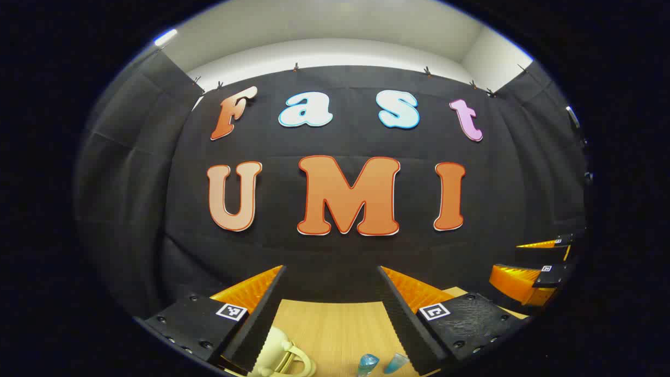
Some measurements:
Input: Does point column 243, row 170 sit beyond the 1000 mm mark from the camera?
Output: No
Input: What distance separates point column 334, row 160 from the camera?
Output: 666 mm
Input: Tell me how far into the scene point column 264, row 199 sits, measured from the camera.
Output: 652 mm
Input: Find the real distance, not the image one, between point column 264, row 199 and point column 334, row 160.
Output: 325 mm
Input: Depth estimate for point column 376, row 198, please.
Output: 656 mm
